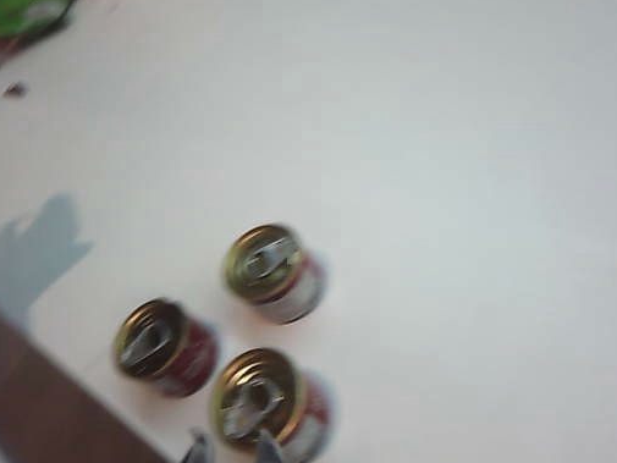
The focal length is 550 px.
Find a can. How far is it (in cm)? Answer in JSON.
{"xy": [262, 392], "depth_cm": 28.7}
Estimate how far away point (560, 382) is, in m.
0.264
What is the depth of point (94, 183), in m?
0.539
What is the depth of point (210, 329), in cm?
37.3
